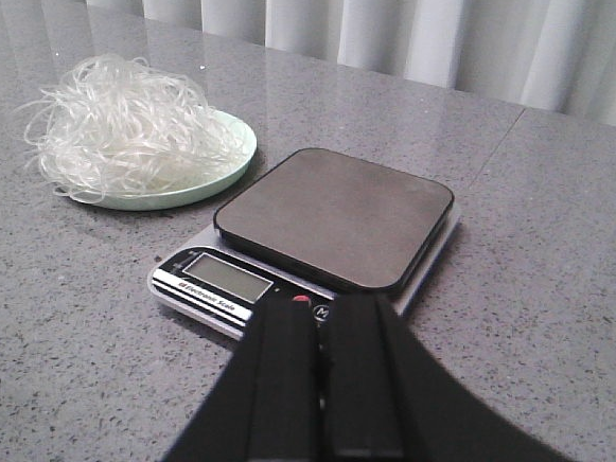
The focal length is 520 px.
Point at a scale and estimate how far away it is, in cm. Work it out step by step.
Location: (331, 224)
Edges: (165, 259), (459, 216)
Apparent span = sqrt((459 - 165)^2 + (259 - 216)^2) = 297 px
Actual span ≈ 21.7 cm
Depth = focal length * actual span / apparent span = 520 * 21.7 / 297 = 38.0 cm
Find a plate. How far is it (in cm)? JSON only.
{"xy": [176, 197], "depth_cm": 41.0}
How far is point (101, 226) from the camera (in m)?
0.40
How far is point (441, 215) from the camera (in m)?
0.37
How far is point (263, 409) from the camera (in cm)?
7.5
